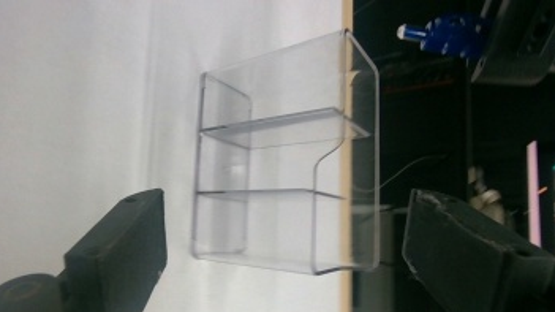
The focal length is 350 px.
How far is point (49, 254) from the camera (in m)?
0.154
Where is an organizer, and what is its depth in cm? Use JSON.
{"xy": [280, 219], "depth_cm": 18.3}
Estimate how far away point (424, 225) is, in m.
0.086
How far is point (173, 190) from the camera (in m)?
0.212
